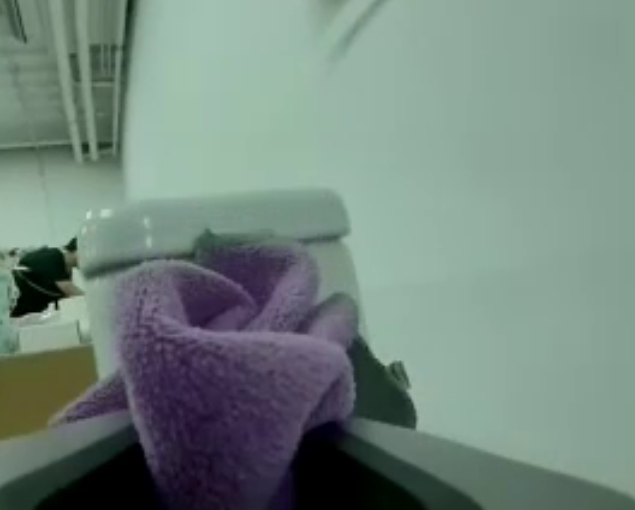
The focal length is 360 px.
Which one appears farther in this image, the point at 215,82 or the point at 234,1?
the point at 215,82

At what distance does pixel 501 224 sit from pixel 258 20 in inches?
18.83

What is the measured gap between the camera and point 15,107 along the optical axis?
272.4cm

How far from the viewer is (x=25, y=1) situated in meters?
1.54

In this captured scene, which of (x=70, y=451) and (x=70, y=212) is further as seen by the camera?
(x=70, y=212)

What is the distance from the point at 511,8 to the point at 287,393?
10.89 inches

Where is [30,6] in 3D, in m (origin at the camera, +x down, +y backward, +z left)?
(-1.647, -1.588, 1.797)

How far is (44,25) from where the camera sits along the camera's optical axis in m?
1.80

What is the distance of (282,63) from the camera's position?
1.539 ft

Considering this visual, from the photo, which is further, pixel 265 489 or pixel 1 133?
pixel 1 133

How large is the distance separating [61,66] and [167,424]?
3.08 m

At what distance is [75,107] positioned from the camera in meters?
2.75

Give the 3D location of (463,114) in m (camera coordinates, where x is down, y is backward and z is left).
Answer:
(-0.105, -0.266, -0.114)

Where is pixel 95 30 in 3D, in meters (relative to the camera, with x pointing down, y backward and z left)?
(-1.595, -1.964, 1.497)

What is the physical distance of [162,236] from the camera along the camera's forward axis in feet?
0.41

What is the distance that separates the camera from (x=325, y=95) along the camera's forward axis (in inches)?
15.82

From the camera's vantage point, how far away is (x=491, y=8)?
224 millimetres

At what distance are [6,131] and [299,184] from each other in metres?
4.42

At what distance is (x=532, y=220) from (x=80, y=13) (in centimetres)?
261.2

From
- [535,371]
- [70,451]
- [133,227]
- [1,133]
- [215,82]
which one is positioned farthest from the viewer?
[1,133]

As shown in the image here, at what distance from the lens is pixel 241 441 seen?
0.248 feet

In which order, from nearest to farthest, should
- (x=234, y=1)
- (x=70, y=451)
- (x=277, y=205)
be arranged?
(x=70, y=451) → (x=277, y=205) → (x=234, y=1)

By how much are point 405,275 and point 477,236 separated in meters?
0.09
